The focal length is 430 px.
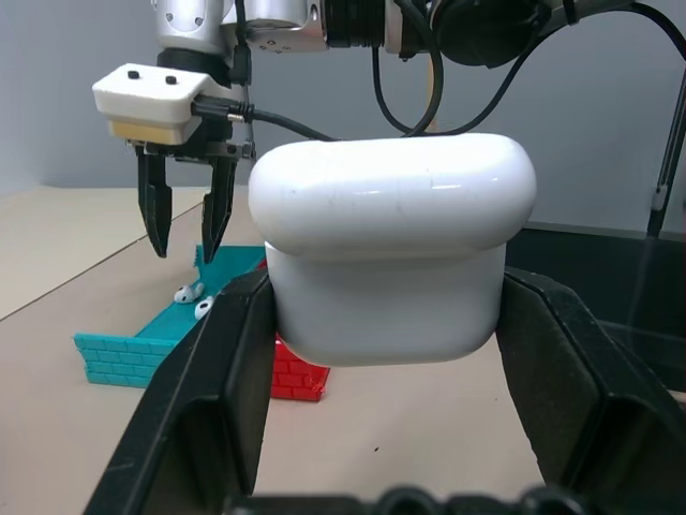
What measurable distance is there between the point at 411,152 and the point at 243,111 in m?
0.18

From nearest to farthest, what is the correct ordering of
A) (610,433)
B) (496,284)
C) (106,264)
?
(610,433) → (496,284) → (106,264)

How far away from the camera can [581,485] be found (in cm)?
6.5

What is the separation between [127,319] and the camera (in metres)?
0.32

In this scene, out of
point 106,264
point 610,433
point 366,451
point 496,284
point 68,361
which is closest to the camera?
point 610,433

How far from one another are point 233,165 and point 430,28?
16.3 centimetres

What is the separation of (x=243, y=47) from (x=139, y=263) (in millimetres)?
250

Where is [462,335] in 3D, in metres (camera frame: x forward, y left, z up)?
(0.087, -0.025, -0.015)

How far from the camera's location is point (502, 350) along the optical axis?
0.296 ft

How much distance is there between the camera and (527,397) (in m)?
0.08

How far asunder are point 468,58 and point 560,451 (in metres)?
0.29

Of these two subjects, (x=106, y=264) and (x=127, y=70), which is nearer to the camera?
(x=127, y=70)

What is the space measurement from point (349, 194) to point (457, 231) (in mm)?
19

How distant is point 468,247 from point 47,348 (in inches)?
12.40

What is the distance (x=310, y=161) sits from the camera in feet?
0.23

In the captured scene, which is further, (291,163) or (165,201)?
(165,201)

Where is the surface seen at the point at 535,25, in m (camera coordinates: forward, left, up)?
(0.268, -0.124, 0.152)

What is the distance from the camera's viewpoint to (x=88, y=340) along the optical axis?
0.24 meters

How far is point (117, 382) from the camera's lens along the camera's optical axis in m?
0.24

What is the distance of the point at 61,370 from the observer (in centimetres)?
26.1

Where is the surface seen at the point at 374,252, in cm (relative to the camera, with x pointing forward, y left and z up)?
(7.4, -0.6, 0.1)

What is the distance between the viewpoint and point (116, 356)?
238mm

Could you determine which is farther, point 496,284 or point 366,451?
point 366,451
